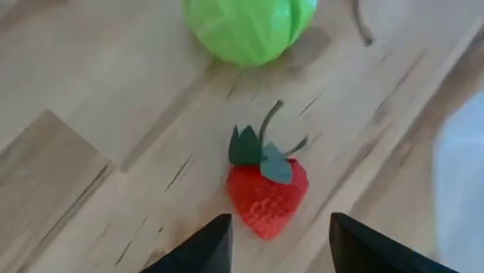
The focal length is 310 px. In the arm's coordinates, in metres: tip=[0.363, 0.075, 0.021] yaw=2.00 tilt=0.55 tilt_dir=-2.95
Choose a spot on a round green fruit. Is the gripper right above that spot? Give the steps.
Round green fruit: pixel (248, 23)
Where the gripper would land: (272, 226)
Error right in the picture ≈ -0.012 m
Error up in the picture ≈ 0.074 m
Picture right, in the arm's axes = (cos(yaw), sin(yaw)) = (cos(2.00), sin(2.00)) = (-0.416, 0.909)
Picture up, in the arm's axes = (-sin(yaw), cos(yaw)) = (-0.909, -0.416)
Move = error right × picture right + error up × picture up = -0.012 × (-0.416, 0.909) + 0.074 × (-0.909, -0.416) = (-0.062, -0.042) m
Goal = tip + move = (0.363, 0.075) + (-0.062, -0.042) = (0.301, 0.033) m
Distance to move = √((-0.062)² + (-0.042)²) = 0.075 m
Lined up (within 0.02 m)? 0.075 ≥ 0.02, so no
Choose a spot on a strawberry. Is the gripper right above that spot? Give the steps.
Strawberry: pixel (268, 192)
Where the gripper would land: (272, 226)
Error right in the picture ≈ -0.002 m
Error up in the picture ≈ 0.014 m
Picture right, in the arm's axes = (cos(yaw), sin(yaw)) = (cos(2.00), sin(2.00)) = (-0.416, 0.909)
Picture up, in the arm's axes = (-sin(yaw), cos(yaw)) = (-0.909, -0.416)
Move = error right × picture right + error up × picture up = -0.002 × (-0.416, 0.909) + 0.014 × (-0.909, -0.416) = (-0.012, -0.008) m
Goal = tip + move = (0.363, 0.075) + (-0.012, -0.008) = (0.351, 0.067) m
Distance to move = √((-0.012)² + (-0.008)²) = 0.014 m
Lined up (within 0.02 m)? 0.014 < 0.02, so yes
